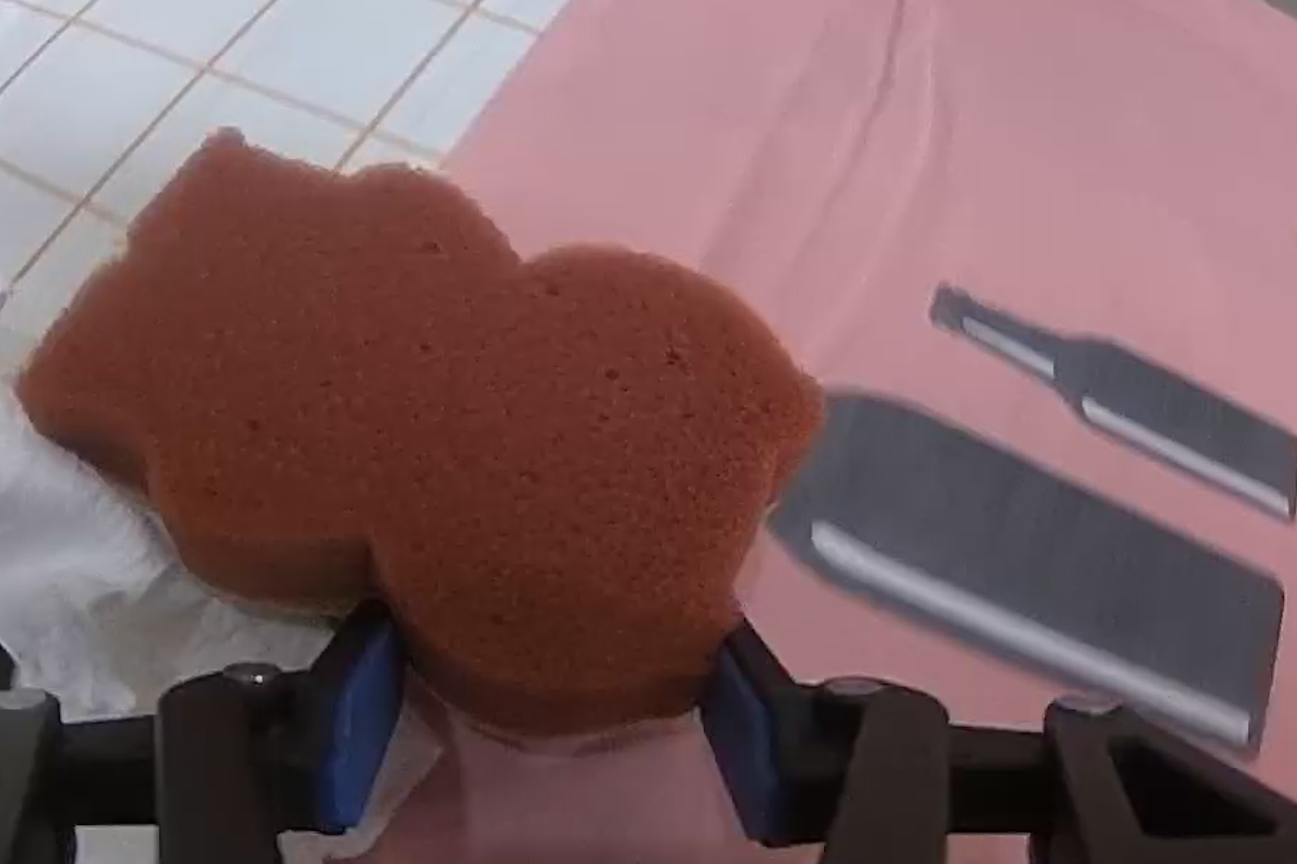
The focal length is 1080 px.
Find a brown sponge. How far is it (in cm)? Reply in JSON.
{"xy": [328, 374], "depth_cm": 14.4}
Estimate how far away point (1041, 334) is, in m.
0.225
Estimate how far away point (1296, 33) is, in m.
0.288
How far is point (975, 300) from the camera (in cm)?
22.9
